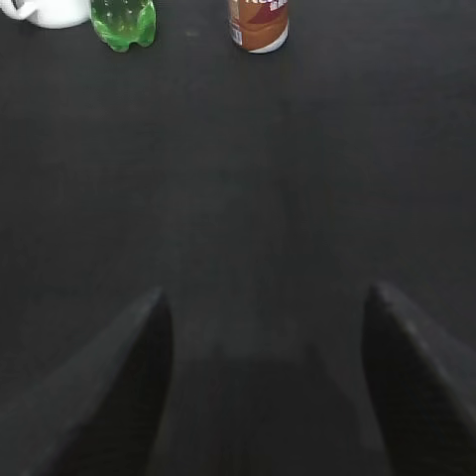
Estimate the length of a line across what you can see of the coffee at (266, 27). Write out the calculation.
Real size ≈ 5.1 cm
Opposite edges: (229, 27), (288, 27)
Apparent size = 288 - 229 = 59 px
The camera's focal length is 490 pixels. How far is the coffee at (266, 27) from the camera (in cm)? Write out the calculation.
Distance = focal length * real size / apparent size = 490 * 5.1 / 59 = 42.4 cm
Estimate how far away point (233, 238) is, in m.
0.332
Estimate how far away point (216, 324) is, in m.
0.296
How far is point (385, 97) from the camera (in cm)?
40.3
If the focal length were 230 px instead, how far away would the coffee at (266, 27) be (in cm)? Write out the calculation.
Distance = focal length * real size / apparent size = 230 * 5.1 / 59 = 19.9 cm
